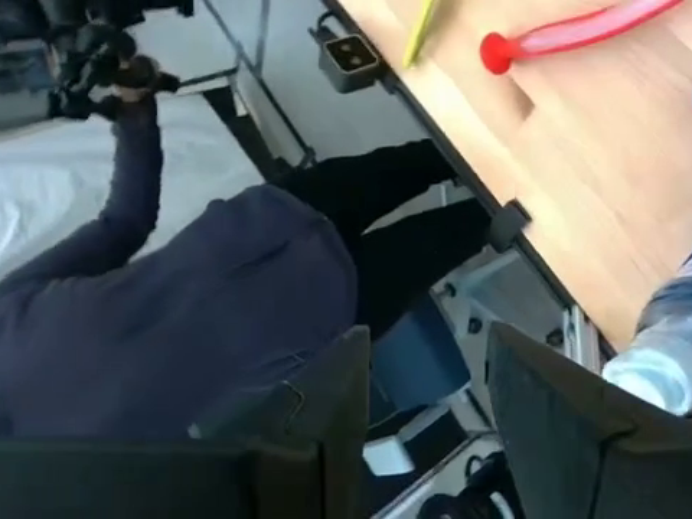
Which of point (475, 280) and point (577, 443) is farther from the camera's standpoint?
point (475, 280)

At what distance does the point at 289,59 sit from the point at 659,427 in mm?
2520

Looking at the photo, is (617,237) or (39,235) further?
(39,235)

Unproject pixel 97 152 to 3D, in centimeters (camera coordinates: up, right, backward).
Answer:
(52.8, -121.8, -238.1)

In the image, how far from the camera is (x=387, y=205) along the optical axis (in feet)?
3.19

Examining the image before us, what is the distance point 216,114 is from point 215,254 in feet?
7.50

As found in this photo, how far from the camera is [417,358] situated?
1292 mm

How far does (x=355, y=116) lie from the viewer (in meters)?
2.05

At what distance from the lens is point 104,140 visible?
7.908 ft

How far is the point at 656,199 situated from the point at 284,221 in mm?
581

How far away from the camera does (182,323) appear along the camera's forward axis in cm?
65.6

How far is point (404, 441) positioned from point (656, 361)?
1.34 meters

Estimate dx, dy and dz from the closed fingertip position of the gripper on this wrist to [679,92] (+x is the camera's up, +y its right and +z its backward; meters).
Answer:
(0.117, 0.176, -0.149)

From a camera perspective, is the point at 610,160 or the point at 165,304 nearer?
the point at 610,160

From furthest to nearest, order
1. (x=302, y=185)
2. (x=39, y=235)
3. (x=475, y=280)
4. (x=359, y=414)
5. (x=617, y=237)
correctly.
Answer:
(x=39, y=235)
(x=475, y=280)
(x=302, y=185)
(x=617, y=237)
(x=359, y=414)

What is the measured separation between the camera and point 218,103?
9.281 feet

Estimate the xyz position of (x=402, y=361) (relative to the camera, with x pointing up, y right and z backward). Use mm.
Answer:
(-301, 171, -1371)

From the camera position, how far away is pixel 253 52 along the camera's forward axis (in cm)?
264.2

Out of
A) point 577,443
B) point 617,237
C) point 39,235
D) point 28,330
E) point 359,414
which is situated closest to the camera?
point 577,443

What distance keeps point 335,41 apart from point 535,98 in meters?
0.21

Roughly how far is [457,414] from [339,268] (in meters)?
1.77

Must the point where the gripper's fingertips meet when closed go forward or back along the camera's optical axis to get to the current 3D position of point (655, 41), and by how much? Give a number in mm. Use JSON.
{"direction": "forward", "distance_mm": 149}

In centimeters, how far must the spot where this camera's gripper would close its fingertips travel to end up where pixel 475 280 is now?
160.7

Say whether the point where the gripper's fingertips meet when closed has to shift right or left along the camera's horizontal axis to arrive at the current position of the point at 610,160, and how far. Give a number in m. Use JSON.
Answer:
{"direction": "right", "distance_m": 0.164}

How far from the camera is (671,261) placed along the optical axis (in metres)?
0.30

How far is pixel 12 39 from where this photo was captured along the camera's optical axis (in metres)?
0.69

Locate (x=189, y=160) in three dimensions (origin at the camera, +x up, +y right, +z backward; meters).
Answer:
(0.520, -0.818, -2.523)
